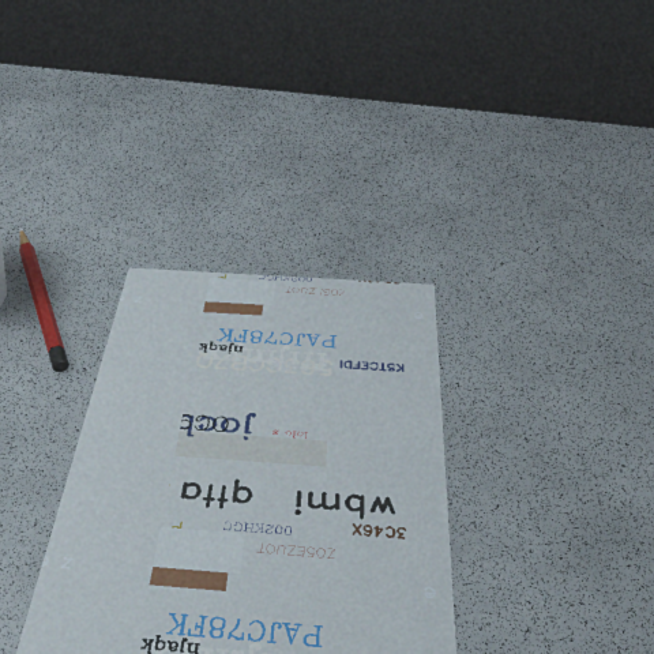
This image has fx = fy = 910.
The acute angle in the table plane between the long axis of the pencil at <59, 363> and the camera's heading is 26 degrees.
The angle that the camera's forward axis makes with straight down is 45 degrees.
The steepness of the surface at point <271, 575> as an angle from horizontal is 0 degrees.
